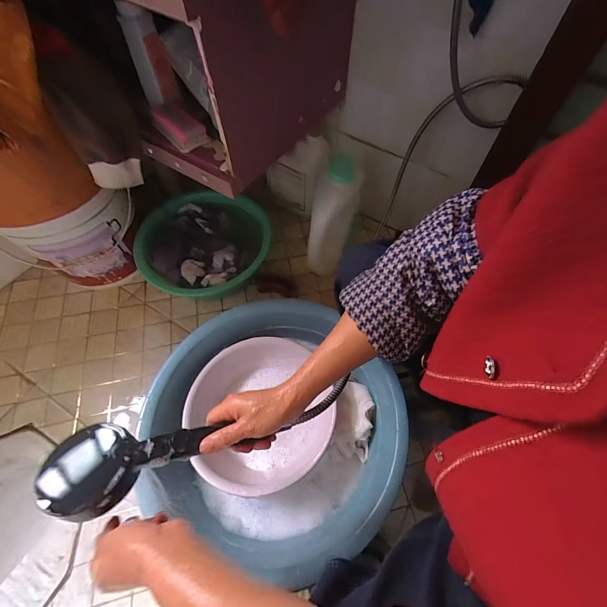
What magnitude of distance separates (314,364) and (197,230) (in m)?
0.705

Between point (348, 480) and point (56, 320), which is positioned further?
point (56, 320)

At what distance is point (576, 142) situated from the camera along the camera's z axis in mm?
170

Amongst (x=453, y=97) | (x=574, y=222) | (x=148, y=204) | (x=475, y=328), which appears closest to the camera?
(x=574, y=222)

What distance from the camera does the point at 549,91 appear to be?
0.485 meters

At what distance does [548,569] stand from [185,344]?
2.073 ft

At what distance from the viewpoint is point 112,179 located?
0.592m

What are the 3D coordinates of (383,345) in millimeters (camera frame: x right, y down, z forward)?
(92, 45, 353)

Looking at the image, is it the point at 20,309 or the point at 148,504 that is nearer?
the point at 148,504

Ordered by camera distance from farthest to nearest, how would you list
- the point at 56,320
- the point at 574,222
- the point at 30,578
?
the point at 56,320
the point at 30,578
the point at 574,222

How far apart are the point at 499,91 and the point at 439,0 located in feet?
0.715

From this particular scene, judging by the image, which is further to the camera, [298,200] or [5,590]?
[298,200]

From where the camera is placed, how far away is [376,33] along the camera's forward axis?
0.652m

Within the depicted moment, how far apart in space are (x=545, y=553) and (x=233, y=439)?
0.293 metres

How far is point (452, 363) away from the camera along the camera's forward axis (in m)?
0.287

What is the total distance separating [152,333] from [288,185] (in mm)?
593

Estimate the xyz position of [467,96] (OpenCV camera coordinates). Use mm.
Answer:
(333, -421, 587)

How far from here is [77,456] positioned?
51.0 centimetres

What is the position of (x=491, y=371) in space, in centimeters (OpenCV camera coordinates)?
(14.6, 5.2, 23.6)

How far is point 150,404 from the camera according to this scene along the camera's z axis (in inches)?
24.94

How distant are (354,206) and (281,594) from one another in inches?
29.13

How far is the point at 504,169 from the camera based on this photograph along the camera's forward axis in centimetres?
62.0

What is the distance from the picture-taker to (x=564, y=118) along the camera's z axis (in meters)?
0.512
